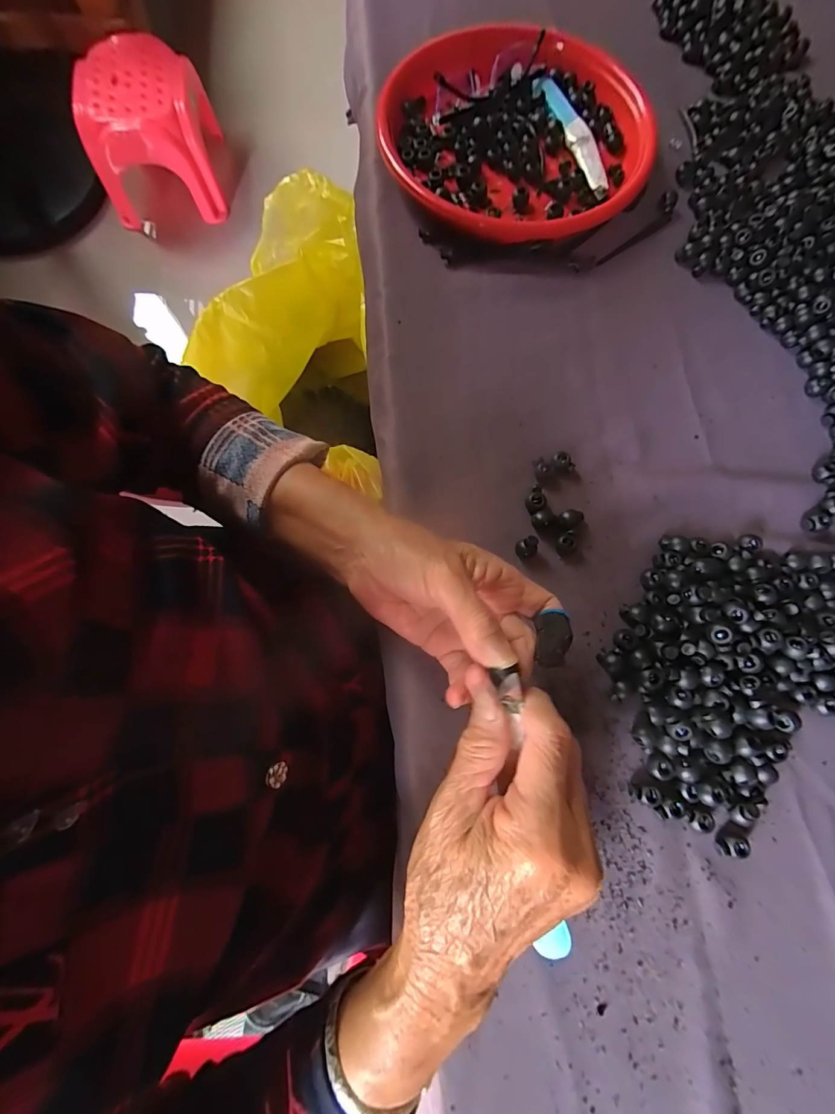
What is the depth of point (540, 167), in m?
0.375
